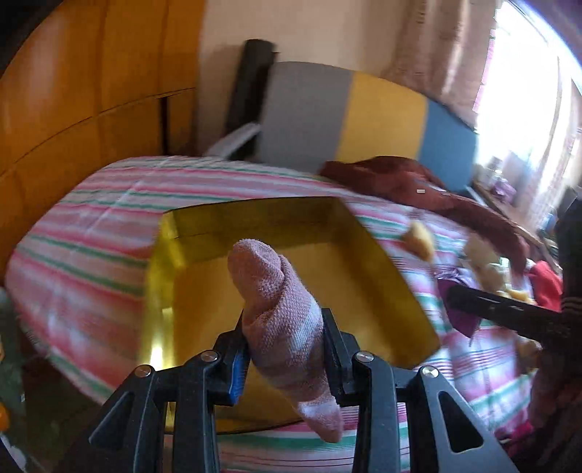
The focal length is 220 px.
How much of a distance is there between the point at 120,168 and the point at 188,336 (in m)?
0.557

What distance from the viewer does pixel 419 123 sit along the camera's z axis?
770 millimetres

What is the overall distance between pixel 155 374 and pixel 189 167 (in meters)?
0.526

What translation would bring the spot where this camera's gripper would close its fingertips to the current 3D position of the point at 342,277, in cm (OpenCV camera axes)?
(7.6, -0.4, 16.3)

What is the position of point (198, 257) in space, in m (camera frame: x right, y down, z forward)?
(-0.119, 0.004, 0.290)

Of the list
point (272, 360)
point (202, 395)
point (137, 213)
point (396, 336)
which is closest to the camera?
point (202, 395)

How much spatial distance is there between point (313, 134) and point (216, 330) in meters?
0.930

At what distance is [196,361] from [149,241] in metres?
0.291

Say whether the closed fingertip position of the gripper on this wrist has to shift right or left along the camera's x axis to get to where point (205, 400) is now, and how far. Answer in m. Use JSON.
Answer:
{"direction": "left", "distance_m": 0.024}

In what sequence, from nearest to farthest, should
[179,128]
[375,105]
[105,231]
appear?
1. [105,231]
2. [375,105]
3. [179,128]

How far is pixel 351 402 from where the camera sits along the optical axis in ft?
0.209

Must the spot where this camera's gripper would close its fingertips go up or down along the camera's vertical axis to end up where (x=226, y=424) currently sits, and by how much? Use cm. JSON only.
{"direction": "down", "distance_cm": 11.4}

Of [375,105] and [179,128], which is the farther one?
[179,128]

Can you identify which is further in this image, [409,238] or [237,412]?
[409,238]

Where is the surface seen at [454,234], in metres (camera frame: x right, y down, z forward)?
(0.416, -0.049, 0.439)

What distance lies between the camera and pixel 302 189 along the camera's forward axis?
451 millimetres

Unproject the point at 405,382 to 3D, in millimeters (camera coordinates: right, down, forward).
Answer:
(44, 47, 63)

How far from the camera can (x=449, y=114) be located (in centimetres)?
71.5

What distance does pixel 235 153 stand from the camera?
3.318 feet

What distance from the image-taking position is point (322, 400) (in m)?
0.104

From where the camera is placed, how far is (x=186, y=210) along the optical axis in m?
0.286

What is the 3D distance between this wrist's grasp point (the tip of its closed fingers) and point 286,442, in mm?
129

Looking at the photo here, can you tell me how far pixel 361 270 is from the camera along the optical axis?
0.303 meters

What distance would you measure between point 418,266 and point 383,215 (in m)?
0.140

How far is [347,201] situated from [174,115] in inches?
41.30

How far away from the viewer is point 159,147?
906mm

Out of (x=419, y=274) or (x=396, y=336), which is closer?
(x=396, y=336)
